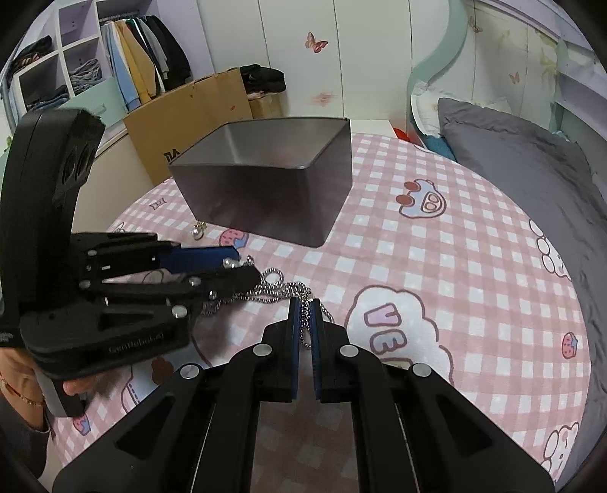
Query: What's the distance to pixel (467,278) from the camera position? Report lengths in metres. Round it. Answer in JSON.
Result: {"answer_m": 0.13}
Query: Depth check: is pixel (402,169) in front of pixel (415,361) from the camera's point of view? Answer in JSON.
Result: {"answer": false}
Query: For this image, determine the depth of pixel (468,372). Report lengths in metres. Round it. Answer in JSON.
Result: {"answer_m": 0.09}
